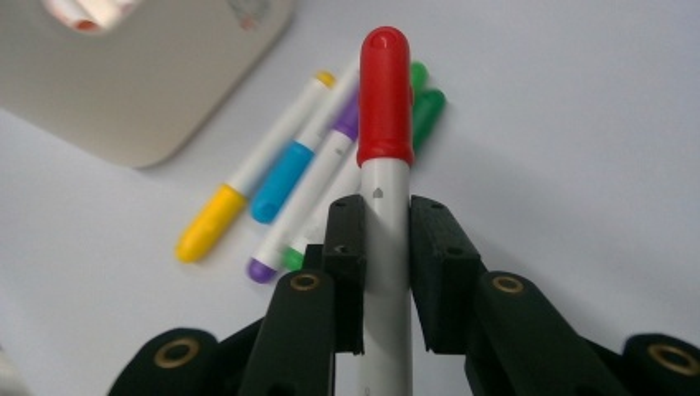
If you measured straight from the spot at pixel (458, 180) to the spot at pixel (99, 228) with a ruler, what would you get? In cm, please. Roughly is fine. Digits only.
22
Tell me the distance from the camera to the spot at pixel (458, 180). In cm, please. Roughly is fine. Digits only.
19
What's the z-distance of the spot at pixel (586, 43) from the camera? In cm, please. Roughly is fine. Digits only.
21
